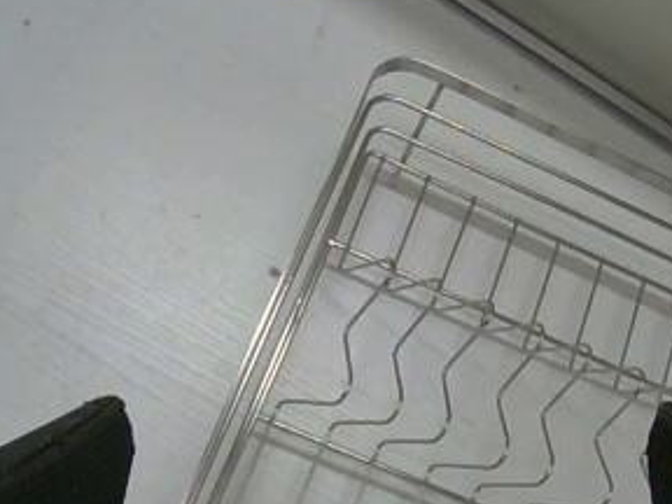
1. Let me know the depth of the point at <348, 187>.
0.566 m.
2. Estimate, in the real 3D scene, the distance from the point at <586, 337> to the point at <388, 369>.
0.129 m.
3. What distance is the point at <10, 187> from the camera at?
0.536 m.
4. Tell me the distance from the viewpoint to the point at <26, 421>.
0.501 m.
